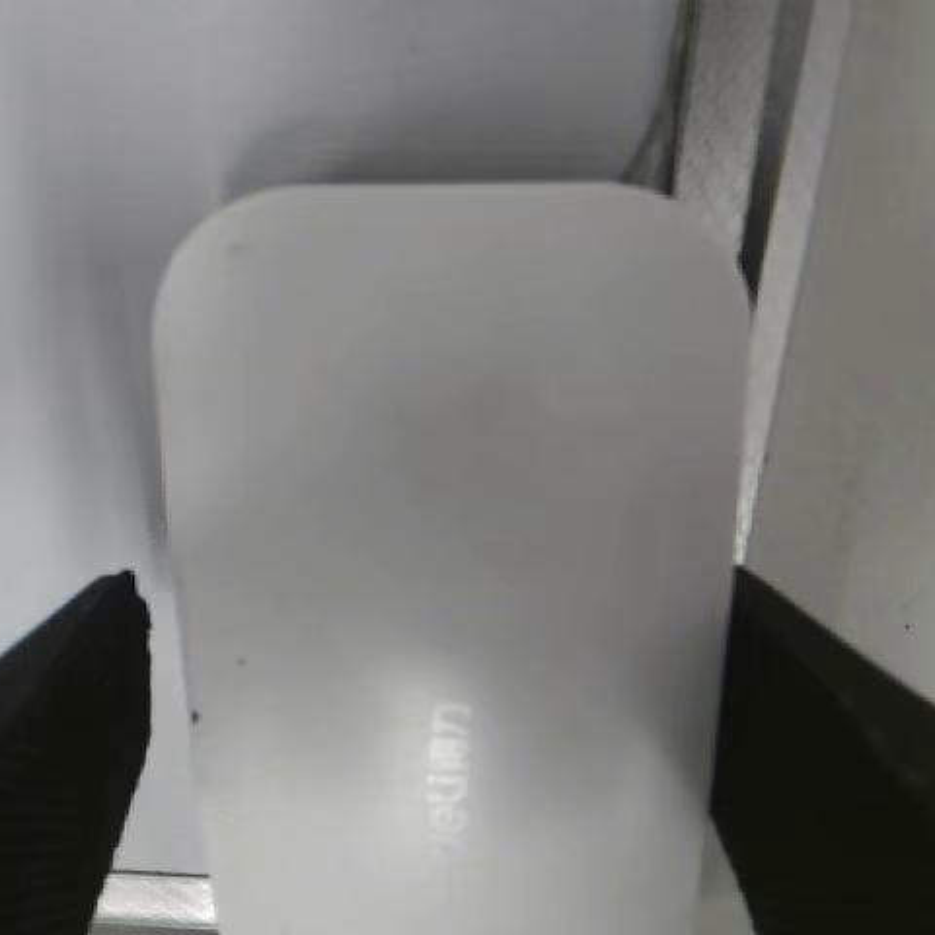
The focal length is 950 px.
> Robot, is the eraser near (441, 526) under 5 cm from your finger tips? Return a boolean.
True
